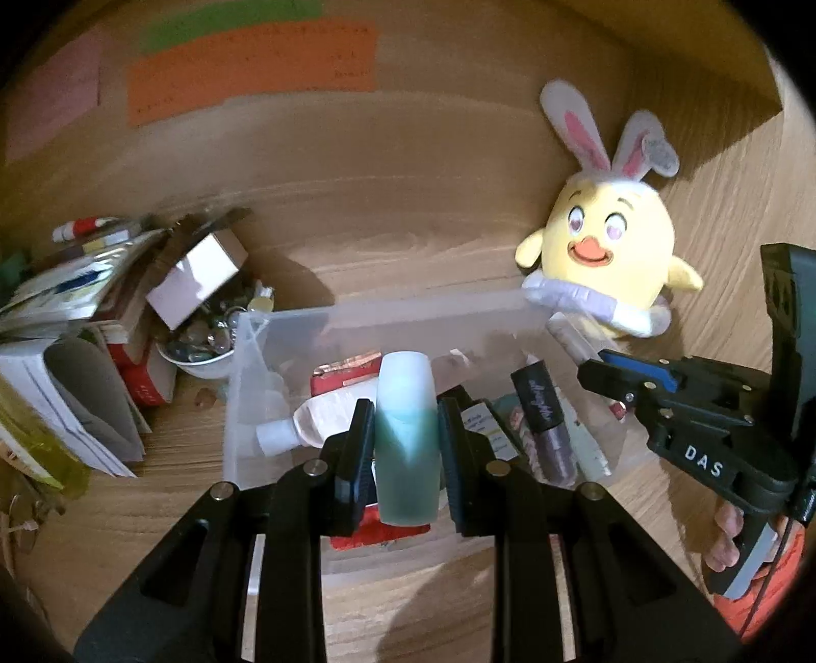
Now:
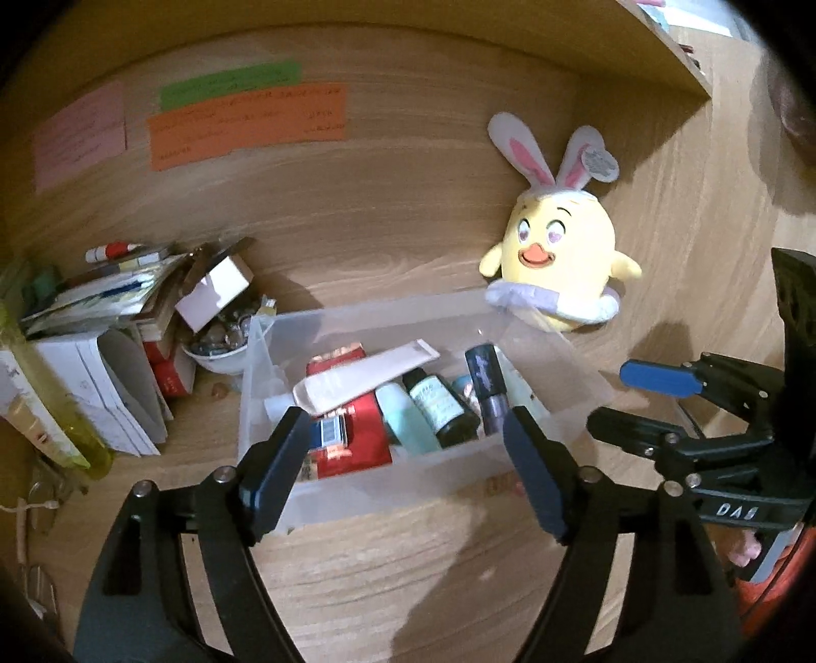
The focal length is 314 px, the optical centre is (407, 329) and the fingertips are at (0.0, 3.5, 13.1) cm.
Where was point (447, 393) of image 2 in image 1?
[496, 428]
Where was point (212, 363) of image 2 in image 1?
[193, 368]
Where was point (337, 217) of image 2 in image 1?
[354, 185]
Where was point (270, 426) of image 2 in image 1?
[265, 460]
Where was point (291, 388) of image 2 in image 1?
[291, 411]
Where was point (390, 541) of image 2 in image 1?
[413, 600]
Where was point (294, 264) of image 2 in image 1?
[298, 241]
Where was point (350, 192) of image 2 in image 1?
[372, 154]
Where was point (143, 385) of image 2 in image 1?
[108, 397]
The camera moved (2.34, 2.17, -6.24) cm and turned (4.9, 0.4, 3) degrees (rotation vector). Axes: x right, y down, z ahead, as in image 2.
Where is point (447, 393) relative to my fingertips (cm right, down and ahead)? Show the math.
Same point in image 1: (496, 428)
Lens distortion: small
Without the rotation = (496, 428) rotated by (-4.9, -0.4, -3) degrees = (502, 453)
Shift in y = 453 - 393 = 60 px
Pixels from centre = 453 - 329 = 124 px
Depth = (focal length * move down - pixels from centre * move ahead) / shift = (314 * 2.17 - 124 * (-6.24)) / 60 = (681.38 - (-773.76)) / 60 = 1455.14 / 60 = 24.3 cm
Right of the camera ≈ 3.2 cm
Down from the camera ≈ 5.1 cm
Offset = (right, down, depth) - fingertips = (3.2, 5.1, 24.3) - (0.0, 3.5, 13.1) = (3.2, 1.6, 11.2) cm
Between the fingers? no
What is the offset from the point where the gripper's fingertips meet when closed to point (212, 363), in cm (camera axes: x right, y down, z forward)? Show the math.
Same point in image 1: (193, 368)
Lens distortion: too large to triangulate
Depth by eye ≈ 24.6 cm
Right of the camera ≈ -17.8 cm
Down from the camera ≈ 3.1 cm
Offset = (right, down, depth) - fingertips = (-17.8, 3.1, 24.6) - (0.0, 3.5, 13.1) = (-17.8, -0.4, 11.5) cm
Between the fingers? no
